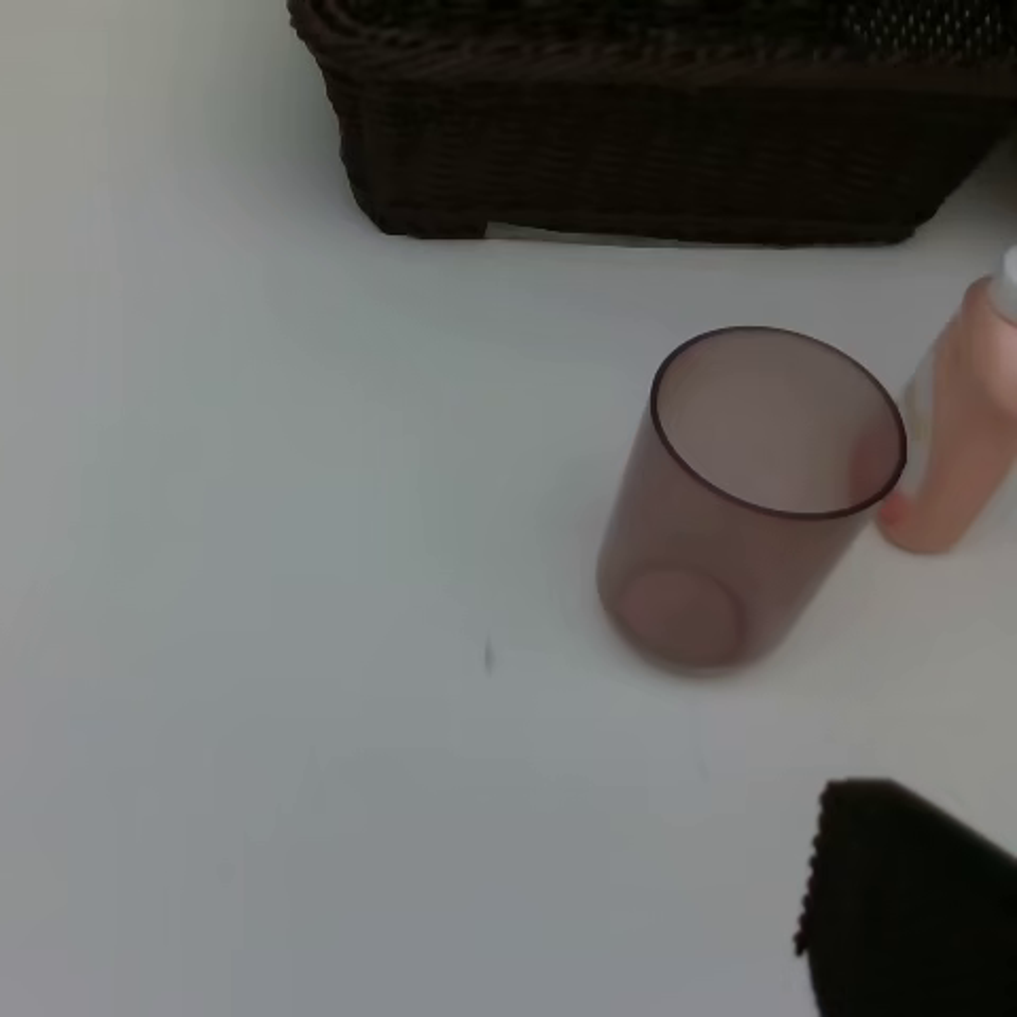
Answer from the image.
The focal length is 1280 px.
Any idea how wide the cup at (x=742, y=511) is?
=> roughly 68 millimeters
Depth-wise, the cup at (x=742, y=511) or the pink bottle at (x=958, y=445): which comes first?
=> the cup
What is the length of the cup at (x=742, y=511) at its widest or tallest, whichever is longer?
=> roughly 114 millimeters
